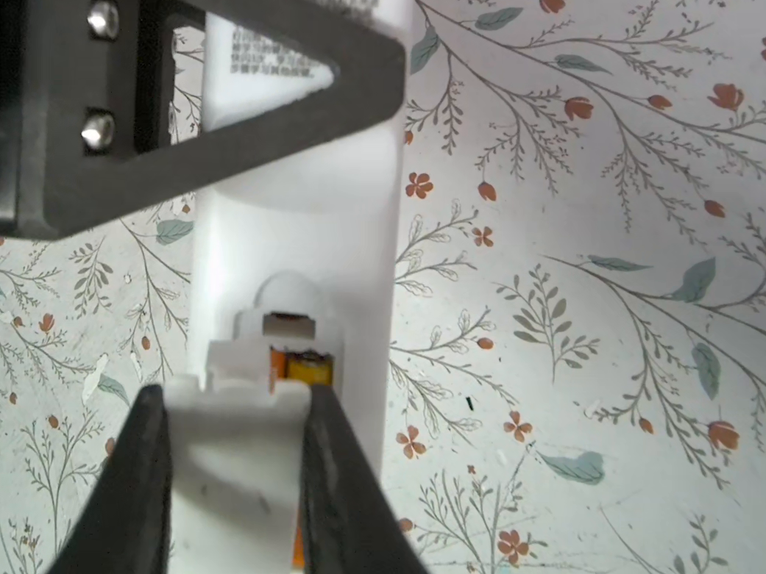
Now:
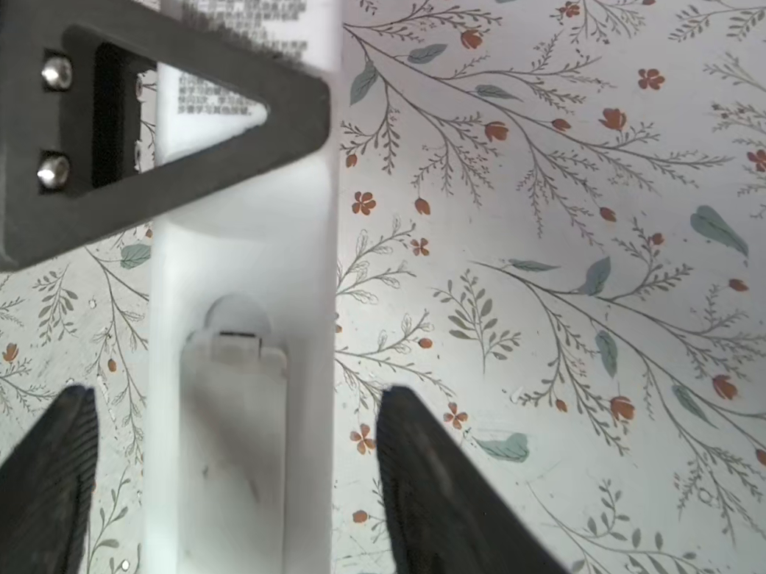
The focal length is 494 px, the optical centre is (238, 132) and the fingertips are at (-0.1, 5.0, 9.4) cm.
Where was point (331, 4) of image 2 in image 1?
out of view
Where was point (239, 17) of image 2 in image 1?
out of view
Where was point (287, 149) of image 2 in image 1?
[356, 116]
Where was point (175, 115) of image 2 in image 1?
[227, 75]
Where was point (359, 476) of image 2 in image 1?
[405, 482]
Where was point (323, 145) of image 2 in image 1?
[395, 113]
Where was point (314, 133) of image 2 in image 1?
[386, 99]
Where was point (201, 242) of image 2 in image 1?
[255, 215]
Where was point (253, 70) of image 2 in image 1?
[320, 25]
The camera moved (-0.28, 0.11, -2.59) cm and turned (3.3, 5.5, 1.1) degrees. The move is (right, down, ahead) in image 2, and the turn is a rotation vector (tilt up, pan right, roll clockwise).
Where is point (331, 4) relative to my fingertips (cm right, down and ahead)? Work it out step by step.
Same point in image 1: out of view, so can't triangulate
Estimated depth ≈ 12.4 cm
Right of the camera ≈ 2.3 cm
Down from the camera ≈ -3.0 cm
Offset = (right, down, depth) - fingertips = (2.3, -3.0, 12.4) - (-0.1, 5.0, 9.4) = (2.4, -8.0, 3.0) cm
Is that point where the fingertips would close? no
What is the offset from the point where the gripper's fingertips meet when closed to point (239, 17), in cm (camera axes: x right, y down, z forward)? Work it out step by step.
Same point in image 1: out of view, so can't triangulate
Estimated depth ≈ 12.6 cm
Right of the camera ≈ 0.0 cm
Down from the camera ≈ -2.7 cm
Offset = (right, down, depth) - fingertips = (0.0, -2.7, 12.6) - (-0.1, 5.0, 9.4) = (0.1, -7.7, 3.2) cm
Is that point where the fingertips would close? no
